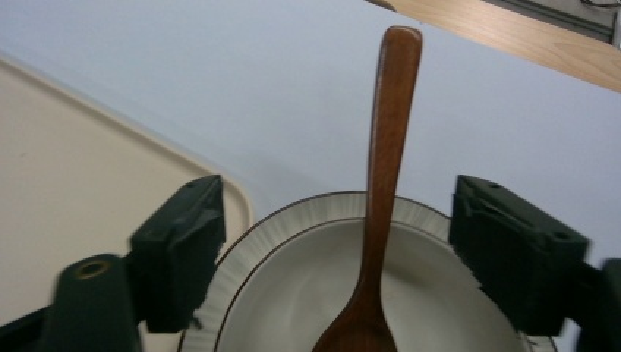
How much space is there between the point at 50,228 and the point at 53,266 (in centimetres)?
2.5

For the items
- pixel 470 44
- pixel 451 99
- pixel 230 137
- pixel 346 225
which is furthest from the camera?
pixel 470 44

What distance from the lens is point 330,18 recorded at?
30.1cm

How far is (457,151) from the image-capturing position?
239 mm

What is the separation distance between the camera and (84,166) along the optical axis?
218 millimetres

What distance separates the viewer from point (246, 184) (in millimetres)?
221

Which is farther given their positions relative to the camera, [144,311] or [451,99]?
[451,99]

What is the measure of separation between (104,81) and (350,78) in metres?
0.20

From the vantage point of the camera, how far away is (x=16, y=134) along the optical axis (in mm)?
228

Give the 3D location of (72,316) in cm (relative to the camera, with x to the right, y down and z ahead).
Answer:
(-3.8, 2.3, 5.1)

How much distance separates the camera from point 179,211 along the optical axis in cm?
7.2

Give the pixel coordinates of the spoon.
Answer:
(388,147)

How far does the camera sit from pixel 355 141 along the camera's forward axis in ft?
0.79

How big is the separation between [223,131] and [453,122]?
17.9 cm

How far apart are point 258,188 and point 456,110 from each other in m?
0.17

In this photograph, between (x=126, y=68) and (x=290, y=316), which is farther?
(x=126, y=68)

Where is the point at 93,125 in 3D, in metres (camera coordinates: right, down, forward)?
(-0.160, -0.037, 0.233)

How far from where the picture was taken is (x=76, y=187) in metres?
0.21
